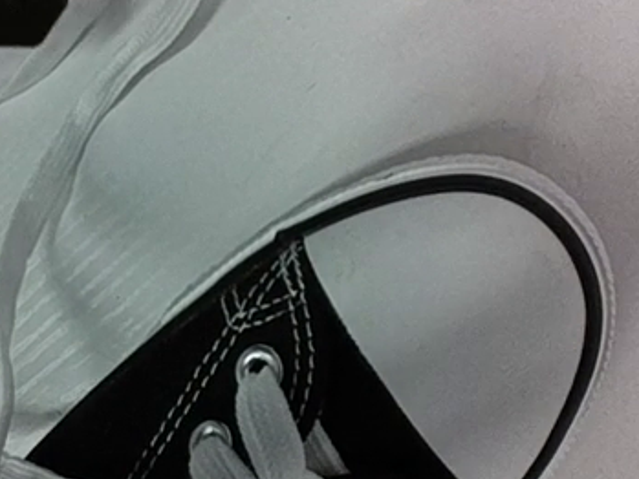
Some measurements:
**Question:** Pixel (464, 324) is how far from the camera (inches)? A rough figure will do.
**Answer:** I'd say 5 in.

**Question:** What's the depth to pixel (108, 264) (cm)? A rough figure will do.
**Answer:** Roughly 16 cm from the viewpoint.

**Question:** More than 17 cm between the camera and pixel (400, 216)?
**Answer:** No.

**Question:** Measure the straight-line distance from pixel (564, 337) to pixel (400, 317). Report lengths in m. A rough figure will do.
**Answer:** It's about 0.03 m.

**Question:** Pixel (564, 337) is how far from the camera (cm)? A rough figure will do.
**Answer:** Depth: 12 cm.

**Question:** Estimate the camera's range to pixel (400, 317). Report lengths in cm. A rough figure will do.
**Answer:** 11 cm from the camera.

